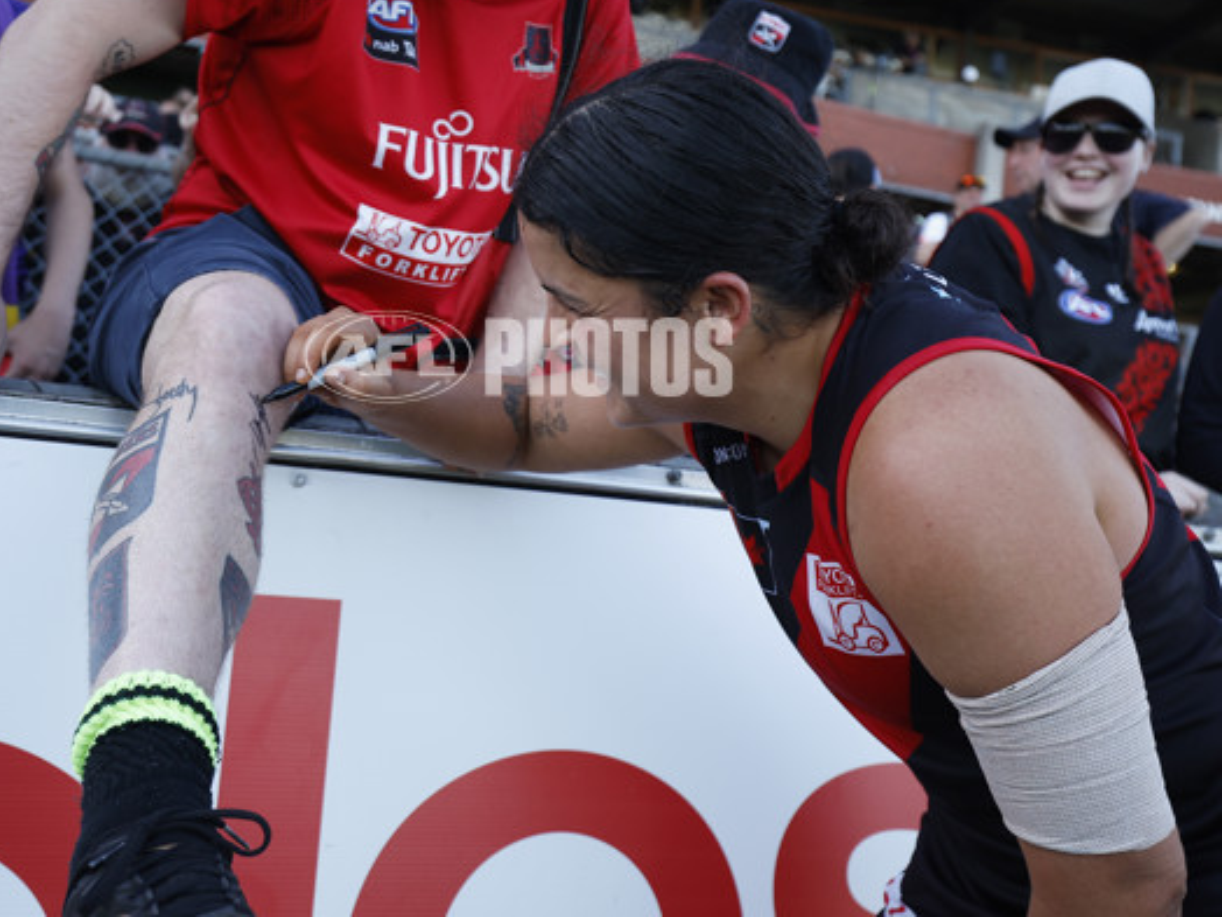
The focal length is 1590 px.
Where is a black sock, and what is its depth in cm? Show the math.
Location: (143, 775)
Opposite edges: (82, 803), (204, 747)
Size in pixels = sqrt((204 - 82)**2 + (803 - 747)**2) = 134 px
Real size ~ 9.9 cm
Depth = focal length * real size / size in pixels = 1590 * 9.9 / 134 = 117.5 cm
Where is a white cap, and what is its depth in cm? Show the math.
Location: (1104, 87)
Opposite edges: (1048, 89), (1153, 92)
Size in pixels = sqrt((1153 - 1048)**2 + (92 - 89)**2) = 105 px
Real size ~ 14.8 cm
Depth = focal length * real size / size in pixels = 1590 * 14.8 / 105 = 224.1 cm
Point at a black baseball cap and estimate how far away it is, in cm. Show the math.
Location: (768, 50)
Opposite edges: (712, 17), (822, 78)
Size in pixels = sqrt((822 - 712)**2 + (78 - 17)**2) = 126 px
Real size ~ 17.4 cm
Depth = focal length * real size / size in pixels = 1590 * 17.4 / 126 = 219.6 cm
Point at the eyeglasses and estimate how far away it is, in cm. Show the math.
Location: (1099, 134)
Opposite edges: (1043, 136), (1146, 134)
Size in pixels = sqrt((1146 - 1043)**2 + (136 - 134)**2) = 103 px
Real size ~ 14.3 cm
Depth = focal length * real size / size in pixels = 1590 * 14.3 / 103 = 220.7 cm
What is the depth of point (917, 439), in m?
1.205
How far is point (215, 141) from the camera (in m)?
1.642
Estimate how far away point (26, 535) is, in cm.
146.5
